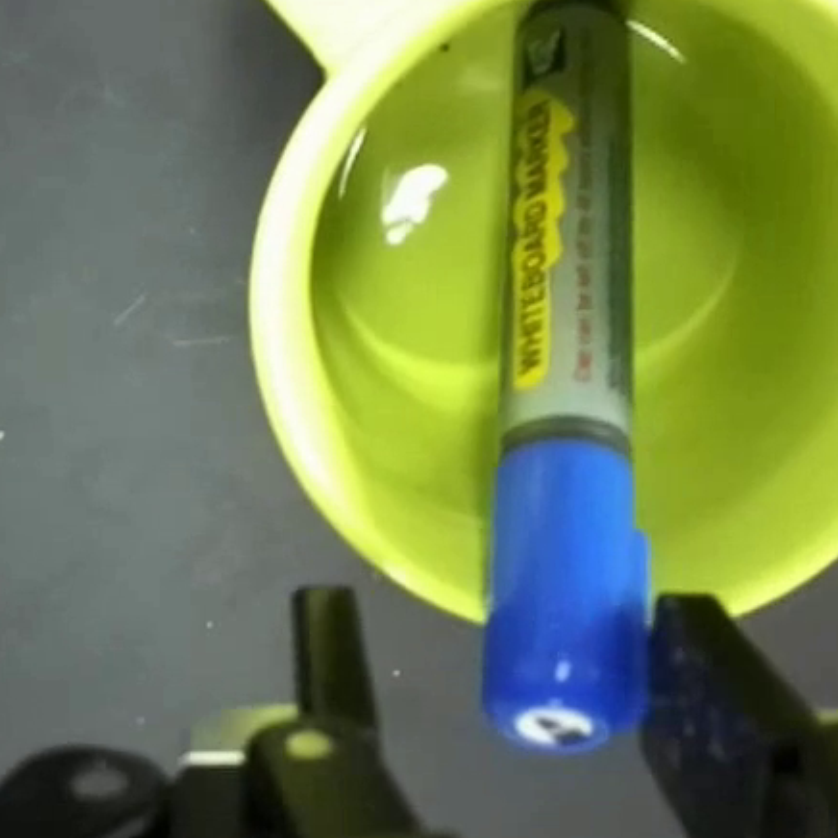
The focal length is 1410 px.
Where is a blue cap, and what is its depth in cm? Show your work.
Pixel: (564, 631)
Edge pixels: (561, 749), (574, 438)
Size in pixels = sqrt((574 - 561)^2 + (749 - 438)^2) = 311 px
True size ≈ 4.0 cm
Distance = focal length * true size / size in pixels = 1410 * 4.0 / 311 = 18.1 cm
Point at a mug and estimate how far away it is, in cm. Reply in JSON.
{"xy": [812, 246], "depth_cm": 20.3}
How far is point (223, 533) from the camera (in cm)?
28.9
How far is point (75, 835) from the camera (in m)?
0.111
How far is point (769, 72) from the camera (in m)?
0.197
